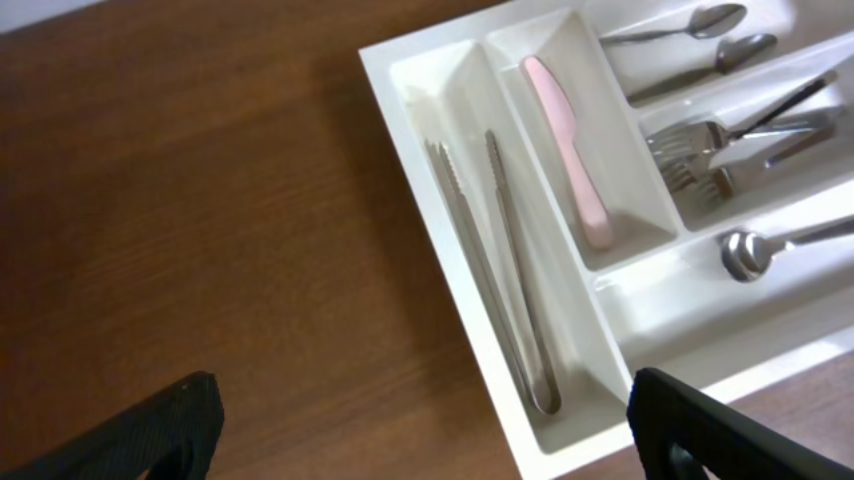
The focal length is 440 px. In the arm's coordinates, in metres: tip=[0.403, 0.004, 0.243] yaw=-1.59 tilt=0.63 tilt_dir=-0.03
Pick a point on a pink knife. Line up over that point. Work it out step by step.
Pink knife: at (553, 98)
Where the gripper would land: (422, 337)
Error right in the image: about 0.109 m
Error up in the image: about 0.203 m
Image right, in the arm's axes = (cos(yaw), sin(yaw)) = (cos(-1.59), sin(-1.59)) = (-0.019, -1.000)
Image up, in the arm's axes = (-sin(yaw), cos(yaw)) = (1.000, -0.019)
Move = error right * image right + error up * image up = 0.109 * (-0.019, -1.000) + 0.203 * (1.000, -0.019) = (0.201, -0.113) m
New position = tip + move = (0.403, 0.004) + (0.201, -0.113) = (0.604, -0.109) m
Length of the move = sqrt(0.201^2 + (-0.113)^2) = 0.231 m
Already lined up (within 0.02 m)? 0.231 >= 0.02, so no
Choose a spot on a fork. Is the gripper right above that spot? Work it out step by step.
Fork: at (681, 144)
Where the gripper would land: (422, 337)
Error right in the image: about 0.219 m
Error up in the image: about 0.164 m
Image right, in the arm's axes = (cos(yaw), sin(yaw)) = (cos(-1.59), sin(-1.59)) = (-0.019, -1.000)
Image up, in the arm's axes = (-sin(yaw), cos(yaw)) = (1.000, -0.019)
Move = error right * image right + error up * image up = 0.219 * (-0.019, -1.000) + 0.164 * (1.000, -0.019) = (0.160, -0.222) m
New position = tip + move = (0.403, 0.004) + (0.160, -0.222) = (0.563, -0.218) m
Length of the move = sqrt(0.160^2 + (-0.222)^2) = 0.274 m
Lined up (within 0.02 m)? 0.274 >= 0.02, so no
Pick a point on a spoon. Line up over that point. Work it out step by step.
Spoon: at (715, 20)
Where the gripper would land: (422, 337)
Error right in the image: about 0.258 m
Error up in the image: about 0.280 m
Image right, in the arm's axes = (cos(yaw), sin(yaw)) = (cos(-1.59), sin(-1.59)) = (-0.019, -1.000)
Image up, in the arm's axes = (-sin(yaw), cos(yaw)) = (1.000, -0.019)
Move = error right * image right + error up * image up = 0.258 * (-0.019, -1.000) + 0.280 * (1.000, -0.019) = (0.275, -0.263) m
New position = tip + move = (0.403, 0.004) + (0.275, -0.263) = (0.678, -0.259) m
Length of the move = sqrt(0.275^2 + (-0.263)^2) = 0.381 m
Already lined up (within 0.02 m)? 0.381 >= 0.02, so no
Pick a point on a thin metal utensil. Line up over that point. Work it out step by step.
Thin metal utensil: at (531, 362)
Where the gripper would land: (422, 337)
Error right in the image: about 0.086 m
Error up in the image: about -0.017 m
Image right, in the arm's axes = (cos(yaw), sin(yaw)) = (cos(-1.59), sin(-1.59)) = (-0.019, -1.000)
Image up, in the arm's axes = (-sin(yaw), cos(yaw)) = (1.000, -0.019)
Move = error right * image right + error up * image up = 0.086 * (-0.019, -1.000) + (-0.017) * (1.000, -0.019) = (-0.019, -0.086) m
New position = tip + move = (0.403, 0.004) + (-0.019, -0.086) = (0.384, -0.082) m
Length of the move = sqrt((-0.019)^2 + (-0.086)^2) = 0.088 m
Already lined up (within 0.02 m)? 0.088 >= 0.02, so no
